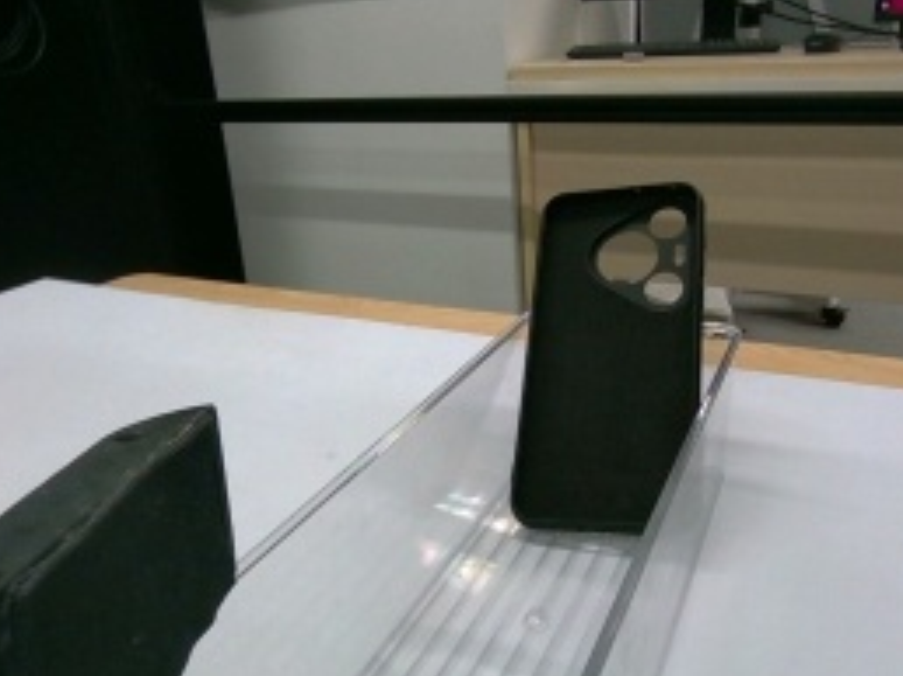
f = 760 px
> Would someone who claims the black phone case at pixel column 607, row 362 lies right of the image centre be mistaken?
no
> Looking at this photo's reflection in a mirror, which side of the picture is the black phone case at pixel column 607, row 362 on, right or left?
left
